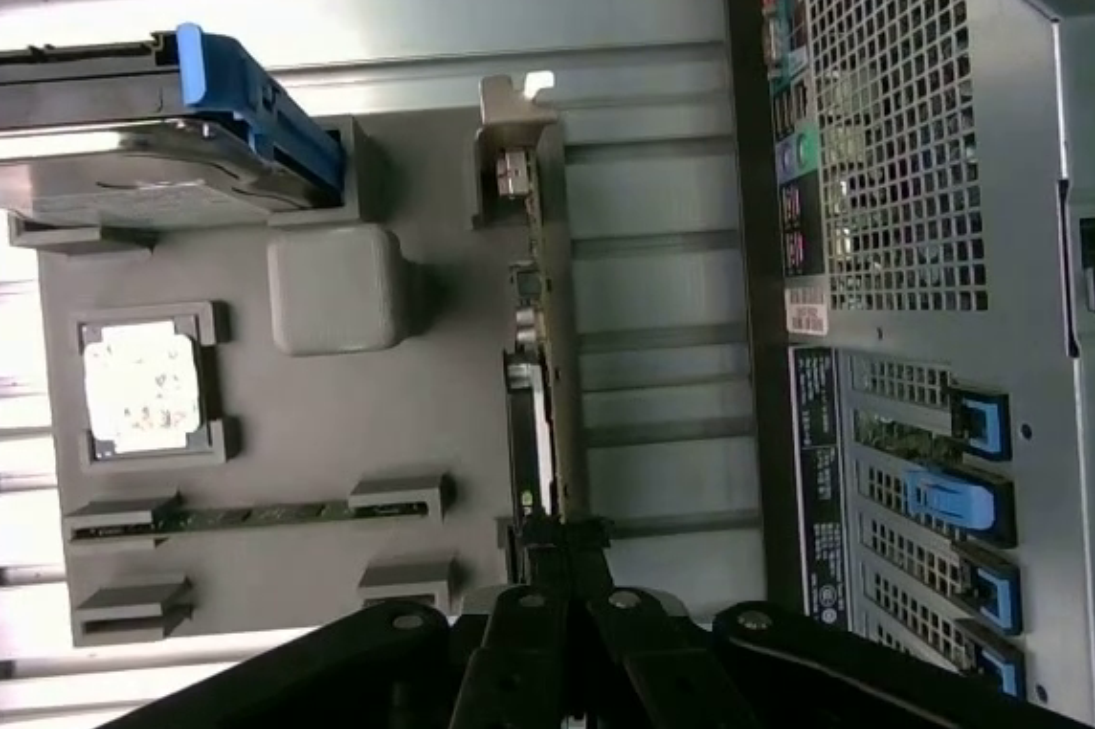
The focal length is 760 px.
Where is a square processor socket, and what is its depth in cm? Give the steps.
Position in the image: (146, 356)
Endpoints: (143, 309), (156, 467)
Size in pixels = √((156 − 143)² + (467 − 309)²) = 159 px
Physical size ≈ 6.3 cm
Distance from the camera = focal length × physical size / size in pixels = 760 × 6.3 / 159 = 30.1 cm
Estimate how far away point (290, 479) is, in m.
0.310
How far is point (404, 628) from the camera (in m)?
0.099
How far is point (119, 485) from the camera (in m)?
0.306
